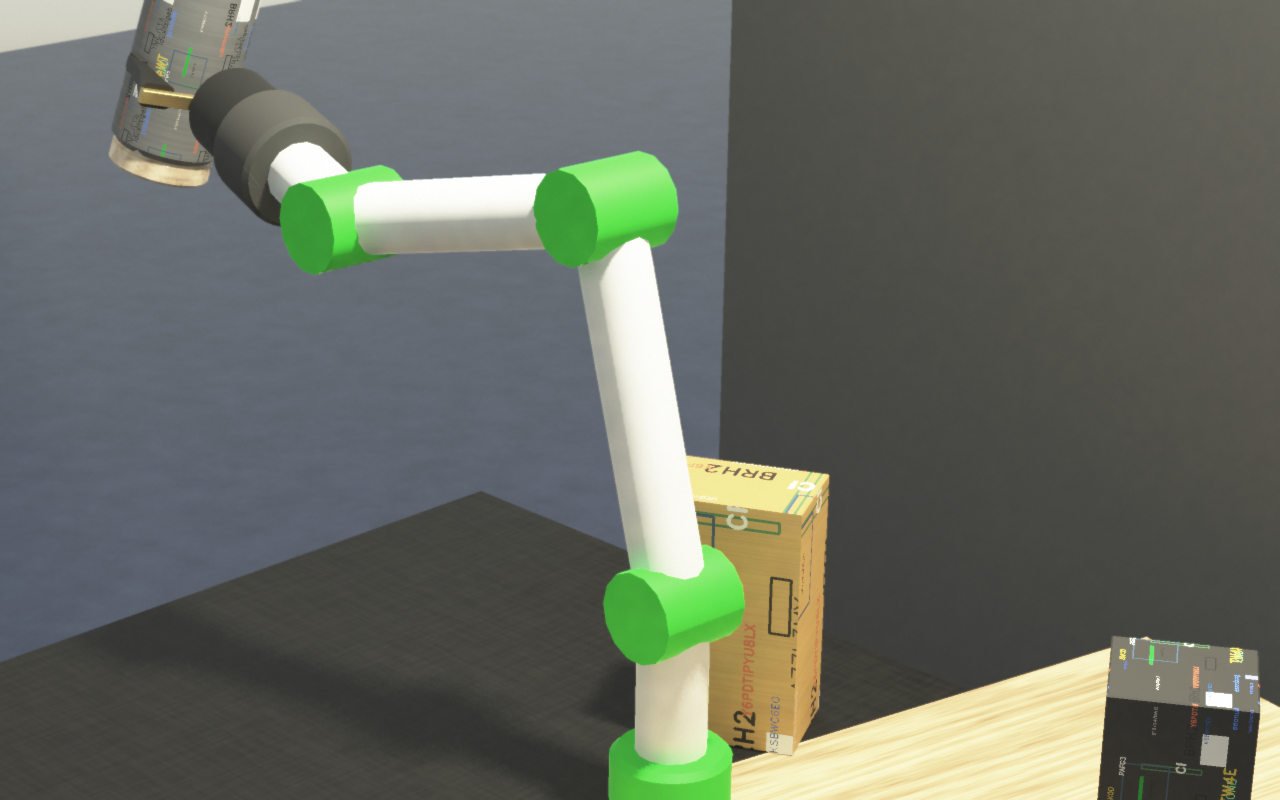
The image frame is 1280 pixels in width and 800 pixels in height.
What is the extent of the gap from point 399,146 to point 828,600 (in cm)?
333.1

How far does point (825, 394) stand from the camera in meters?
2.051

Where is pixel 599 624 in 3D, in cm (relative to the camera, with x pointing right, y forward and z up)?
(-2.7, 172.6, -14.8)

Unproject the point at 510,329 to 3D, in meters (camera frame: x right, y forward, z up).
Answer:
(-0.210, 4.238, 0.114)

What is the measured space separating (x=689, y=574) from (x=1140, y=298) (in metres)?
0.524

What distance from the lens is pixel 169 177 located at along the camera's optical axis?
170.7 cm

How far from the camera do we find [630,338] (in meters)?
1.417

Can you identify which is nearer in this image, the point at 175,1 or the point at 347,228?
the point at 347,228

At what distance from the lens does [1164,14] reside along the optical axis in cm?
174.9

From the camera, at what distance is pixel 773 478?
155.2 centimetres

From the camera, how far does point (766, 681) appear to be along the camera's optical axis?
1.545 metres

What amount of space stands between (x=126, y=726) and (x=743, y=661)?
1.234 ft

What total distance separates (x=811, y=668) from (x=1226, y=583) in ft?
1.294

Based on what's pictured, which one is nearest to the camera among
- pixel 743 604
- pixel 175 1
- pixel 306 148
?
pixel 743 604

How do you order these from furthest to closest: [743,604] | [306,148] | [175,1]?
[175,1] → [306,148] → [743,604]

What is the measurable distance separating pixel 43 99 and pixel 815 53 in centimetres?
393.0

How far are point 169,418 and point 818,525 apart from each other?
7.944 ft

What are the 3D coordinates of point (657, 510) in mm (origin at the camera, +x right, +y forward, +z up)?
(10, 1431, -61)

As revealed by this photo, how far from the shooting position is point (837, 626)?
2.103 m

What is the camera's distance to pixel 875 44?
1.930m

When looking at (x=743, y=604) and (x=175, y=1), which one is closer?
(x=743, y=604)

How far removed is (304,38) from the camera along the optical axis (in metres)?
6.217
